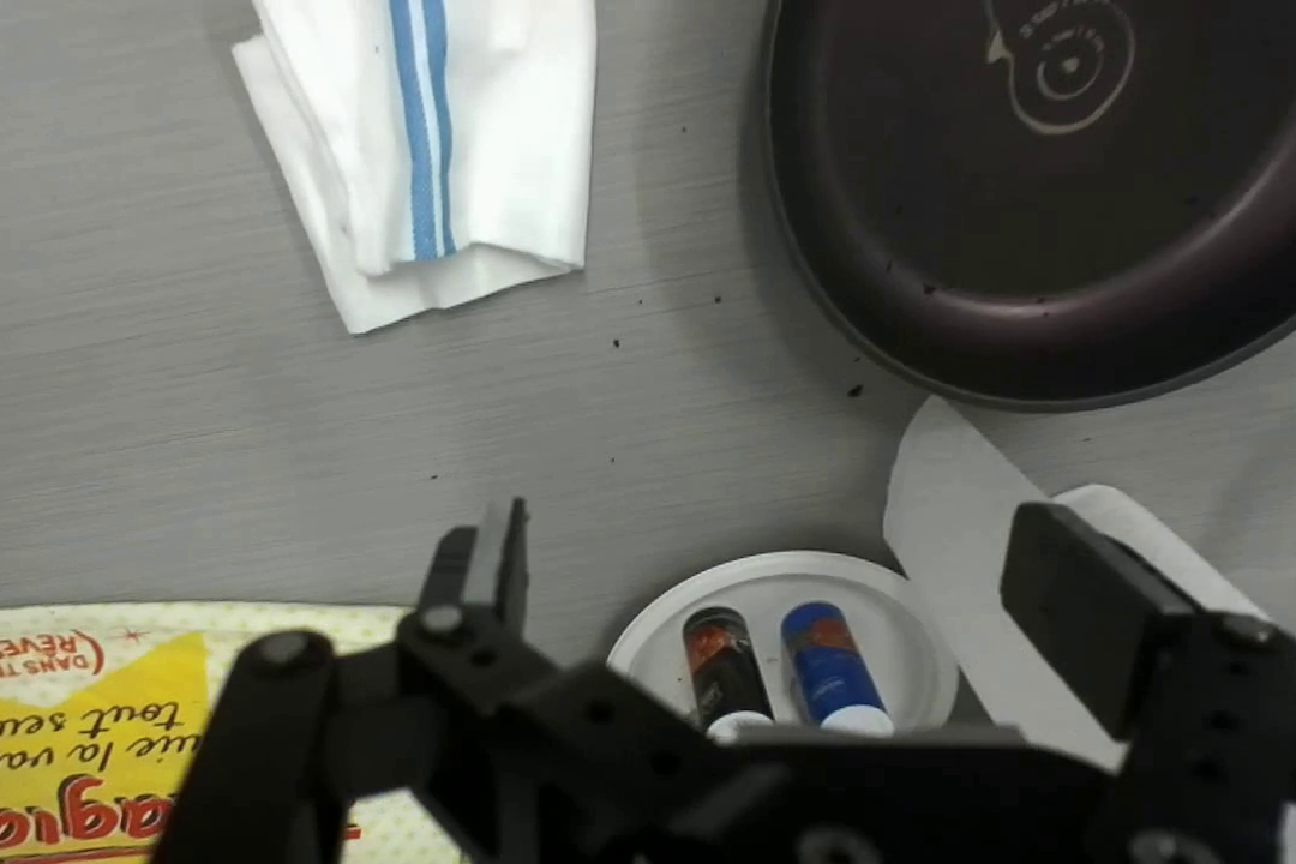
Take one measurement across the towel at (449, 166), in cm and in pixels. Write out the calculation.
Real size ≈ 14.8 cm
Edges: (280, 166), (589, 166)
Apparent size = 589 - 280 = 309 px
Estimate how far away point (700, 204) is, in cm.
43.5
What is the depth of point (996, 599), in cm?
37.5
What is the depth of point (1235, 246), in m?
0.420
